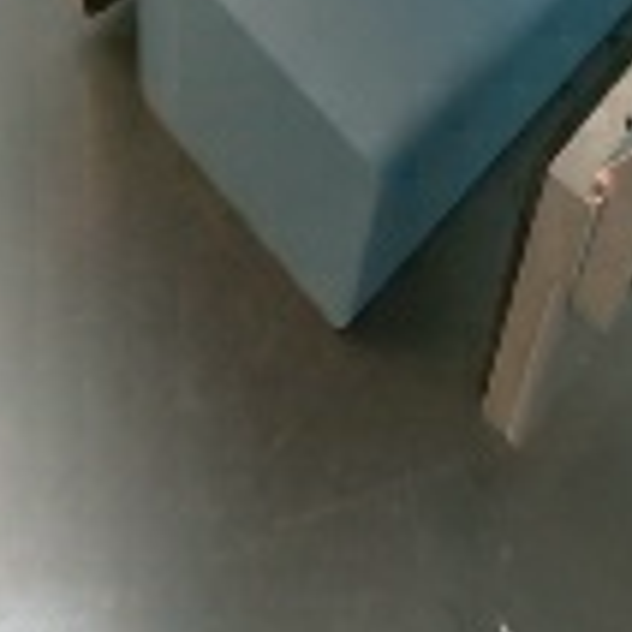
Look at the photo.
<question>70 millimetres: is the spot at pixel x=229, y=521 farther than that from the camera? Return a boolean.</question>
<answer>True</answer>
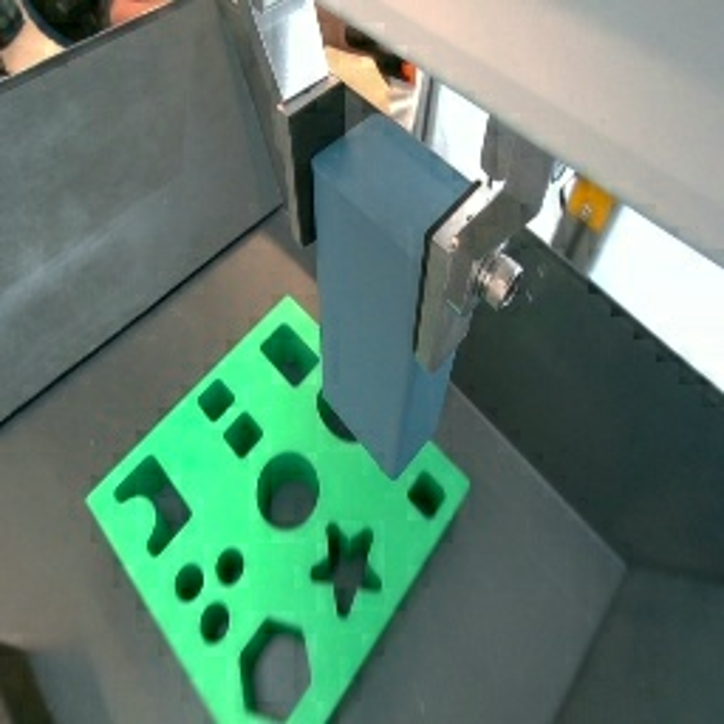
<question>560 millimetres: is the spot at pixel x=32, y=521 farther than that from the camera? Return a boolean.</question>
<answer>False</answer>
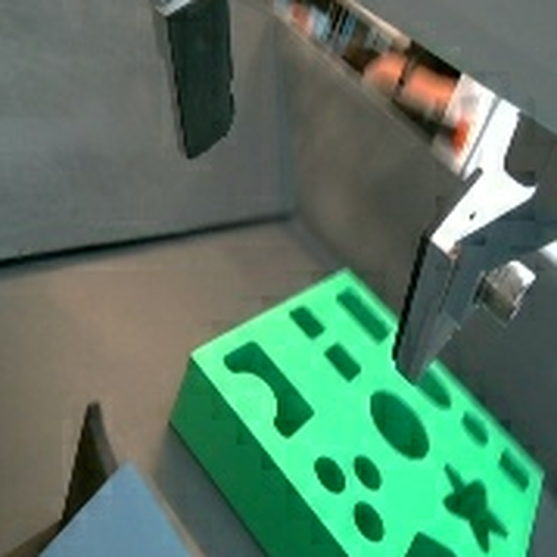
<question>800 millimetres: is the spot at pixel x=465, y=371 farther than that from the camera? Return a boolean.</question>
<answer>False</answer>
